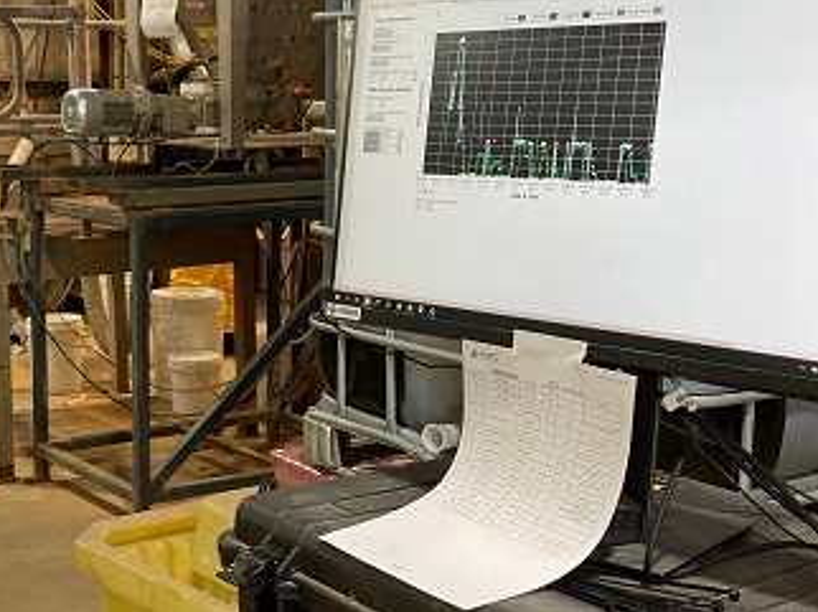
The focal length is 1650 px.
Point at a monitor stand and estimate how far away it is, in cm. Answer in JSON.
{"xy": [651, 491], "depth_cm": 144.3}
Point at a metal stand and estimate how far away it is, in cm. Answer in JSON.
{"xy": [143, 260], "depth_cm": 398.5}
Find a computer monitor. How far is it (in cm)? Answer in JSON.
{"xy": [651, 156], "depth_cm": 139.1}
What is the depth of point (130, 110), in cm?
382.8
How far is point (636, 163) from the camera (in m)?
1.399
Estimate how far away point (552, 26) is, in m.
1.470
